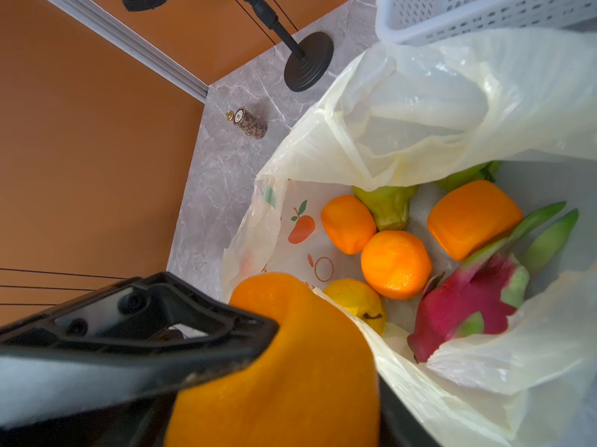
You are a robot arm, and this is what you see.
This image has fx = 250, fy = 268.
Input: Looking at this photo, what's the depth of the spot at pixel (x=413, y=269)?
A) 0.199 m B) 0.289 m
Output: B
Input: dist the spot at pixel (x=106, y=123) to the spot at pixel (x=551, y=252)?
A) 1.361 m B) 0.882 m C) 2.102 m
Output: B
Input: Check if the spot at pixel (x=106, y=123) is closer to camera than the spot at pixel (x=473, y=393).
A) No B) Yes
Output: A
